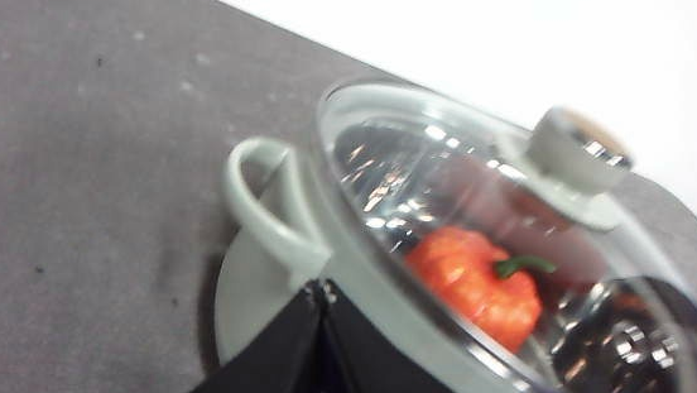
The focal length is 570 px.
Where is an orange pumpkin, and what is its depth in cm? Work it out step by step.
Pixel: (477, 283)
Endpoints: (431, 233), (539, 317)
Size in the image = √((539 - 431)² + (317 - 233)²) = 137 px
Real size ≈ 7.4 cm
Distance = focal length × real size / size in the image = 570 × 7.4 / 137 = 30.8 cm
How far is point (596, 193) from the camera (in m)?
0.261
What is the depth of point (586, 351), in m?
0.348
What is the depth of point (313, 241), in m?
0.228
